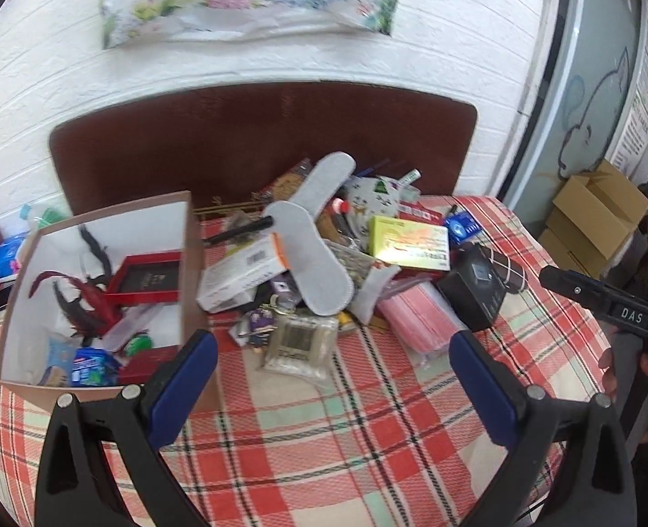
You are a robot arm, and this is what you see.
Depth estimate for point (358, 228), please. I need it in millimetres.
391 mm

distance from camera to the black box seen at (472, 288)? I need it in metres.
0.341 m

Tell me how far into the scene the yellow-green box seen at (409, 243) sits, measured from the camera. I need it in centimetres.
36.8 cm

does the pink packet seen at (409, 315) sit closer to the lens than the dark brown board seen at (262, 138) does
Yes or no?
yes

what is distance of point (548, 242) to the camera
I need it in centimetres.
94.3 cm

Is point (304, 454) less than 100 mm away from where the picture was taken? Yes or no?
no

